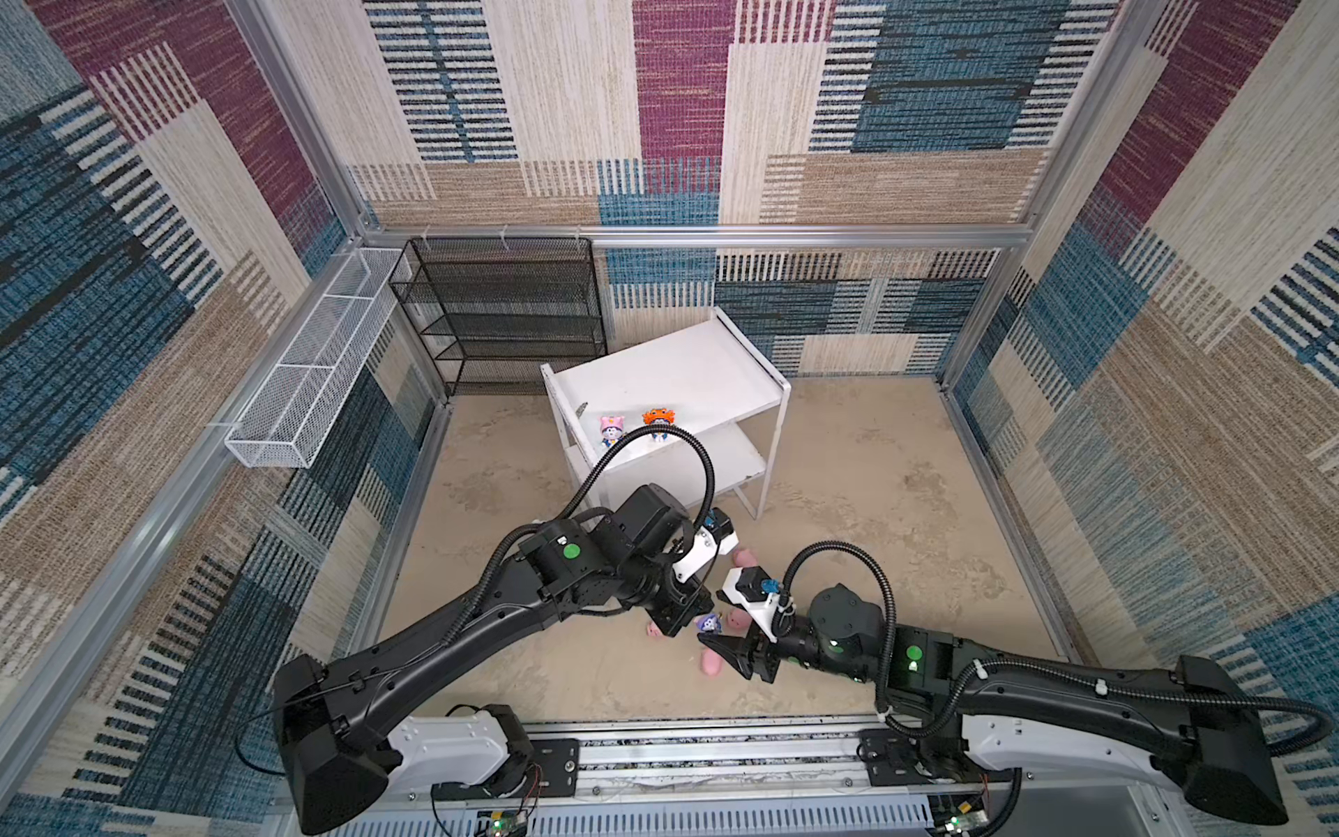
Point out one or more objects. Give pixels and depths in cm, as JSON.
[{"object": "black wire mesh shelf", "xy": [492, 313], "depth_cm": 112.0}, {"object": "aluminium base rail", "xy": [662, 780], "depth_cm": 74.1}]
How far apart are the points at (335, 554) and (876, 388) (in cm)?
113.0
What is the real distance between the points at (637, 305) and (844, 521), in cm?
60.6
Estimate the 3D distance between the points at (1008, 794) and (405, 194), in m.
1.30
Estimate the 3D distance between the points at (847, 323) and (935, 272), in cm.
19.5
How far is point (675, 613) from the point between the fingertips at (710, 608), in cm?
10.5
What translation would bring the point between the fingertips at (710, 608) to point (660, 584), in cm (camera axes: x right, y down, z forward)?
-6.2, -6.0, -10.2
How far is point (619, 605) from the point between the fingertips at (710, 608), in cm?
14.3
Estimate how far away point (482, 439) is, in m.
1.14
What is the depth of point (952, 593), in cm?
90.8
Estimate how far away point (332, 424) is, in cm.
71.8
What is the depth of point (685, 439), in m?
0.58
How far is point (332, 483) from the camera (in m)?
0.88
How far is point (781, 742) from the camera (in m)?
0.79
